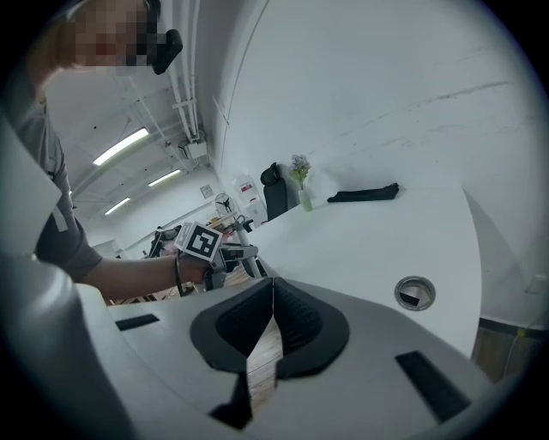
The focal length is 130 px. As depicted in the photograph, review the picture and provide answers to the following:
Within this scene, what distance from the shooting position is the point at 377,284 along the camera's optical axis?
18.7 cm

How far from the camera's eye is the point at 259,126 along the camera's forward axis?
3.579 ft

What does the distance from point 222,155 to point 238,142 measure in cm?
137.2

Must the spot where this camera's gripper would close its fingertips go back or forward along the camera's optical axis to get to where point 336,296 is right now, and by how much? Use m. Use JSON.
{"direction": "back", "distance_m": 0.033}

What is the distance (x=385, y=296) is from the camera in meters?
0.156

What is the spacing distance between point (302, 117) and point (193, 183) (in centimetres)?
563.6

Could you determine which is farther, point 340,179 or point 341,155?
point 340,179

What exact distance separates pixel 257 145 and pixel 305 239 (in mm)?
1235

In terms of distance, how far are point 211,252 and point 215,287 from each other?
93 mm

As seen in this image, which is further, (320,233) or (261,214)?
(261,214)

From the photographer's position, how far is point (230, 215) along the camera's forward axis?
3119 mm

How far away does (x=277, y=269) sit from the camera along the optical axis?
0.371 m

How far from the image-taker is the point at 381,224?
32.7 centimetres

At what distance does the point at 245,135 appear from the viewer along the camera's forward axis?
1.408 metres

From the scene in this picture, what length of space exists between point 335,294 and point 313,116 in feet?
2.761

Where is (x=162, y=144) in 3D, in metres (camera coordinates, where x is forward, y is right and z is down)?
(2.783, -3.300, -2.108)

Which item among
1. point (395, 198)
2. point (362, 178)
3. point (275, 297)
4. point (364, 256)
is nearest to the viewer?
point (275, 297)

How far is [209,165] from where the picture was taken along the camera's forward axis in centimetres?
505.2

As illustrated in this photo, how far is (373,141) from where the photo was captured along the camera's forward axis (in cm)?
43.8

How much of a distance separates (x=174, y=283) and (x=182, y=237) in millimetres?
111

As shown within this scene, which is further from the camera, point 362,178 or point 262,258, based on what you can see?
point 362,178

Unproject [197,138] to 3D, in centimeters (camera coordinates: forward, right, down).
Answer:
(265.0, -192.5, -193.5)

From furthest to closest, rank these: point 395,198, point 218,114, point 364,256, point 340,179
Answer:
point 218,114, point 340,179, point 395,198, point 364,256

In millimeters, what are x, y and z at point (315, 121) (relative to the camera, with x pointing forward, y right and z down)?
(626, 226, -543)

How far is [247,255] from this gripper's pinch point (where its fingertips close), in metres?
0.232

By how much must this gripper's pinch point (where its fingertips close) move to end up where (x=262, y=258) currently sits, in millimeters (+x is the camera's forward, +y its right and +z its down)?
(366, -40, 102)

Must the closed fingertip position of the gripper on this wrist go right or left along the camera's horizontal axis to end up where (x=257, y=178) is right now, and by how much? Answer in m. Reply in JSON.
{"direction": "left", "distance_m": 0.237}
